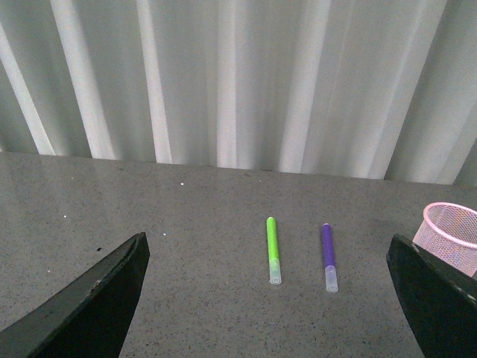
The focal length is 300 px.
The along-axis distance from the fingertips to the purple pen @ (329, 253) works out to 27 cm.
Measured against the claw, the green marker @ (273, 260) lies right.
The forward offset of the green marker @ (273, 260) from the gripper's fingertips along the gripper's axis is 24 cm.
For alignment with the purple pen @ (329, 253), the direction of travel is right.
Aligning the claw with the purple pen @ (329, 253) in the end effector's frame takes 13 cm right and 25 cm down.
